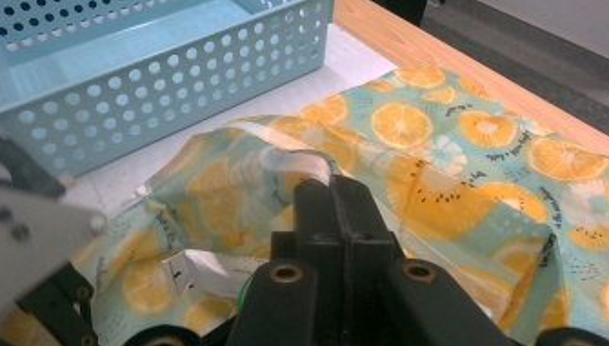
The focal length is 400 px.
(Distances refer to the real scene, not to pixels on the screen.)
the spot at (329,0) ↔ the spot at (102,305) distance	29 centimeters
the spot at (344,22) depth	50 centimeters
the spot at (600,248) depth from viewpoint	26 centimeters
farther from camera (the spot at (102,305) vs the spot at (51,308))	the spot at (102,305)
